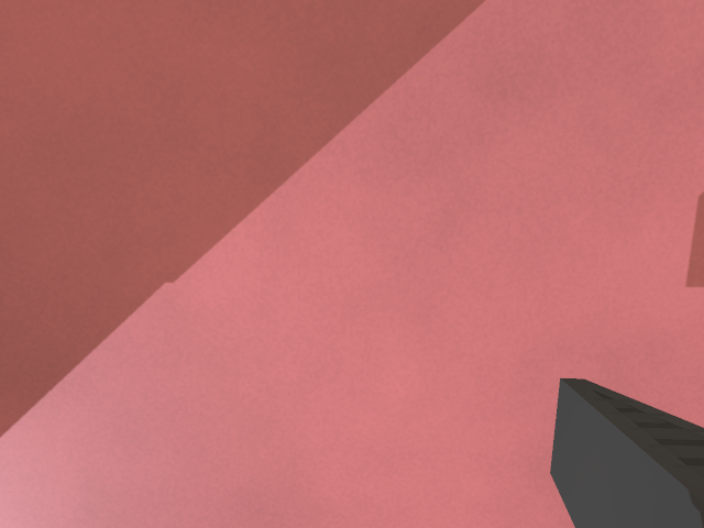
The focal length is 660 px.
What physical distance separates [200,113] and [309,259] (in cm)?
3.2

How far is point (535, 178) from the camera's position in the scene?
0.383 feet

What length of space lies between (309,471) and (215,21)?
0.084 metres

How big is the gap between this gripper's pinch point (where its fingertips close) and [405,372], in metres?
0.030

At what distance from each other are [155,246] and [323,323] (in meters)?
0.033

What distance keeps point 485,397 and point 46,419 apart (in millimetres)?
83

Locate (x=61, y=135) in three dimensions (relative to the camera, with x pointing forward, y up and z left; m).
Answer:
(0.114, 0.022, 0.050)

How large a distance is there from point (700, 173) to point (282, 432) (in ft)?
0.295

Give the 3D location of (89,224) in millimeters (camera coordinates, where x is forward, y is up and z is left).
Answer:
(117, 7, 47)

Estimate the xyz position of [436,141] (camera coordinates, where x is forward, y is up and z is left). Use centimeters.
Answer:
(11.5, 2.1, -1.5)

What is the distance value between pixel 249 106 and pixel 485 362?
0.063 metres

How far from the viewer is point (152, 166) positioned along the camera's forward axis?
115mm

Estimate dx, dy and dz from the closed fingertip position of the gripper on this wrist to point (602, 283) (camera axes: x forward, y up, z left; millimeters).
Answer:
(16, 21, -58)

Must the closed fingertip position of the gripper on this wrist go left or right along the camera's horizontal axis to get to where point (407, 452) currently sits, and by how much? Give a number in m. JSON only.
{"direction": "right", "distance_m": 0.023}

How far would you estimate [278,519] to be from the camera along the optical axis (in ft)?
0.426

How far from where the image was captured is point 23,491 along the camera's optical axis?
5.03 inches

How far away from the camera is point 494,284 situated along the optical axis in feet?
0.396

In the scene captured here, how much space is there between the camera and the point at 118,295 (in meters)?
0.120

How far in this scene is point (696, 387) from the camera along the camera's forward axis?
0.412 feet

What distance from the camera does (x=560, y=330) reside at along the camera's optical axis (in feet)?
0.402

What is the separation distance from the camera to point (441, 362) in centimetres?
12.4
